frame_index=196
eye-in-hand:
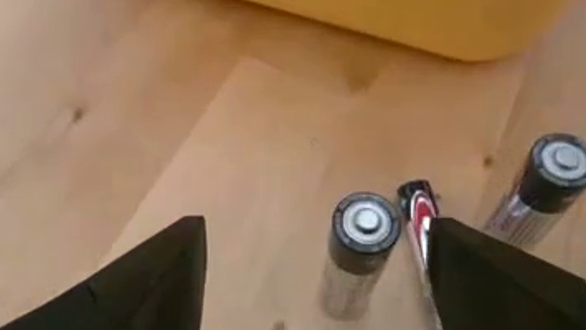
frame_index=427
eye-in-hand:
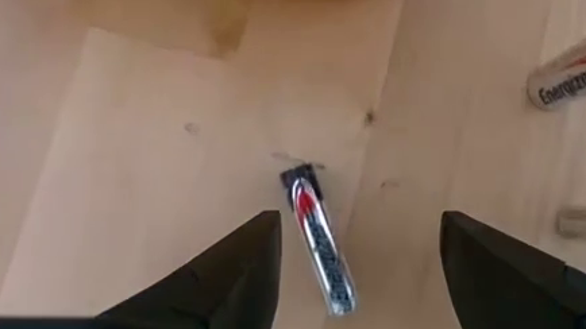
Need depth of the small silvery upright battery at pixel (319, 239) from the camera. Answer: 12 centimetres.
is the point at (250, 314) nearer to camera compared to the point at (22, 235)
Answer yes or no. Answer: Yes.
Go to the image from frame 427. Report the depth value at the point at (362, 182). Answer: 13 centimetres.
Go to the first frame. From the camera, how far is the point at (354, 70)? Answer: 19 centimetres.
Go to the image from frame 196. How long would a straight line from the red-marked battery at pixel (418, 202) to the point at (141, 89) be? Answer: 10 centimetres.
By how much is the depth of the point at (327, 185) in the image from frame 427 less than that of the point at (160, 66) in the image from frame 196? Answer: 6 centimetres.
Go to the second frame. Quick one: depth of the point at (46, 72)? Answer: 14 centimetres.
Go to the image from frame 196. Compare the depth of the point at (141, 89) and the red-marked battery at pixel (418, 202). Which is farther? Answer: The point at (141, 89).
